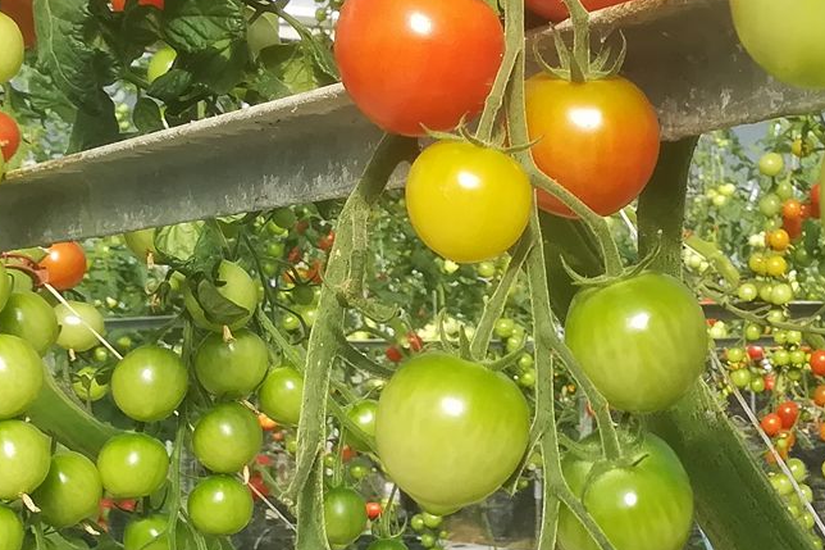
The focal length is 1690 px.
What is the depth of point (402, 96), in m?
0.37
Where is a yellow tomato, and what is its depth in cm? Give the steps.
Location: (468, 200)
Edge pixels: (410, 171), (523, 230)
Size in pixels = sqrt((523 - 410)^2 + (230 - 171)^2) = 127 px
Physical size ≈ 2.7 cm
Distance from the camera = focal length * physical size / size in pixels = 1690 * 2.7 / 127 = 35.9 cm
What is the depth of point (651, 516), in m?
0.39
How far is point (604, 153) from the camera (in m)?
0.38
